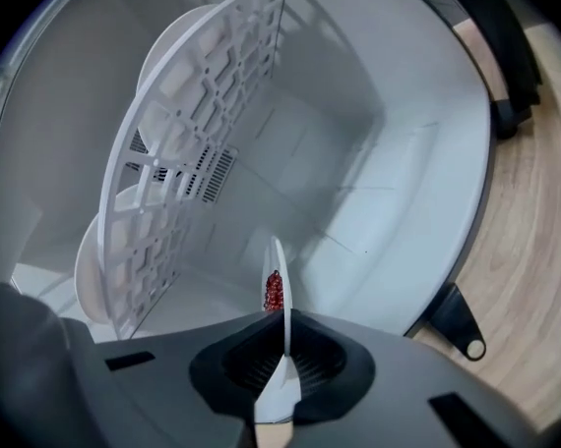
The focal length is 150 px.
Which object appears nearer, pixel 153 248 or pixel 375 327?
pixel 375 327

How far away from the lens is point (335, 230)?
156 mm

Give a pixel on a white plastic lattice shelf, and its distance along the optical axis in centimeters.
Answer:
[206, 141], 13.9 centimeters

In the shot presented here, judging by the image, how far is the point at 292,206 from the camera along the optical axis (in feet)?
0.79

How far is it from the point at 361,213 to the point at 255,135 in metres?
0.19

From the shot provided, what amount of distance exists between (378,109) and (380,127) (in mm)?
22

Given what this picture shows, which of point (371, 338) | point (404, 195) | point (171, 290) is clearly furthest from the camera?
point (171, 290)

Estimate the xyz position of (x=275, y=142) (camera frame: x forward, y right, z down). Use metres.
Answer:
(0.216, -0.009, -0.125)

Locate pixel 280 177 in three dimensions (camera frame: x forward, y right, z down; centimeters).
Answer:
(22.9, -0.1, -7.3)

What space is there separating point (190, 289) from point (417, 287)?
27.6 centimetres

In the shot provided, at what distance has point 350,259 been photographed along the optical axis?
0.382ft

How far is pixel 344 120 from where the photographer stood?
0.19 m

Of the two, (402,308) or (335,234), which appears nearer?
(402,308)

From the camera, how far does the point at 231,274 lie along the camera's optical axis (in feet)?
0.84

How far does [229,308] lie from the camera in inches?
8.46

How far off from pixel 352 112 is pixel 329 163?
8.4 centimetres

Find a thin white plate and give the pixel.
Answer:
[278, 256]

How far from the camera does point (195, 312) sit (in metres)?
0.17

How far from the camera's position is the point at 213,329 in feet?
0.21
